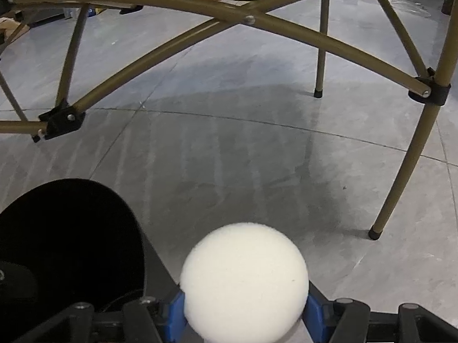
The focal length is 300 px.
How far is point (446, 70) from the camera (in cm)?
23.4
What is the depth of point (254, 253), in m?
0.117
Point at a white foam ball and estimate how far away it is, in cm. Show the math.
Position in the image: (244, 286)
Endpoints: (184, 296), (308, 276)
Apparent size = sqrt((308 - 184)^2 + (296 - 276)^2) = 126 px
Physical size: about 4.9 cm
Depth = focal length * physical size / apparent size = 300 * 4.9 / 126 = 11.7 cm
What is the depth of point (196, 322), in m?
0.111
